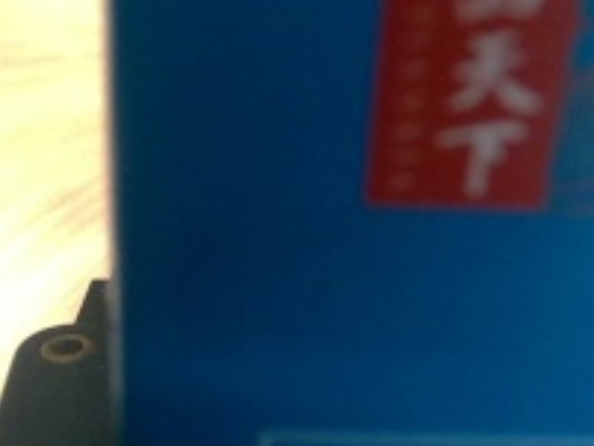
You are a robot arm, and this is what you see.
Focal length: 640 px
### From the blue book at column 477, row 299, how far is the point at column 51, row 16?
15.4 inches

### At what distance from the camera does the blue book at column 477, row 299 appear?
1.9 inches

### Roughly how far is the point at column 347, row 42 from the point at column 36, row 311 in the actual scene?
9.5 inches

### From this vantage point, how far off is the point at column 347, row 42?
1.7 inches

